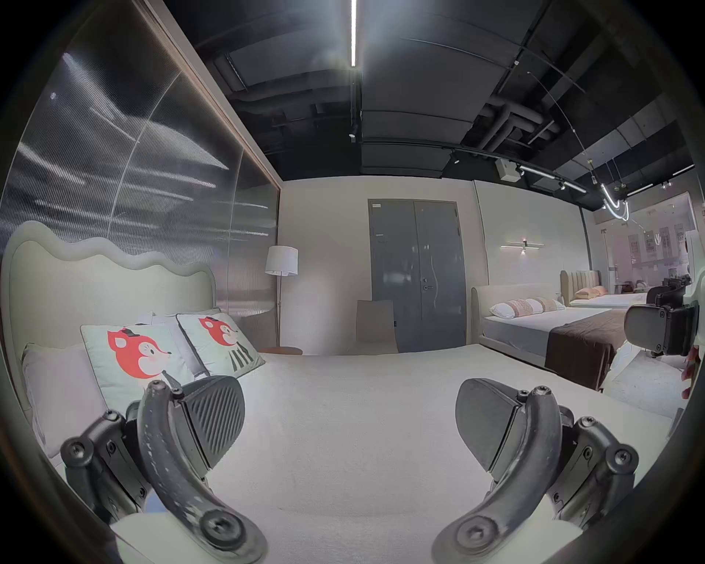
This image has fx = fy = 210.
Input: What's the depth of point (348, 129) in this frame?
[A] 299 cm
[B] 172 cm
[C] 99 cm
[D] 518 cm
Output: A
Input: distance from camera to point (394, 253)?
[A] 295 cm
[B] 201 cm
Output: A
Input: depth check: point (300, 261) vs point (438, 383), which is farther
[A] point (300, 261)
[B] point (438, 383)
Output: A
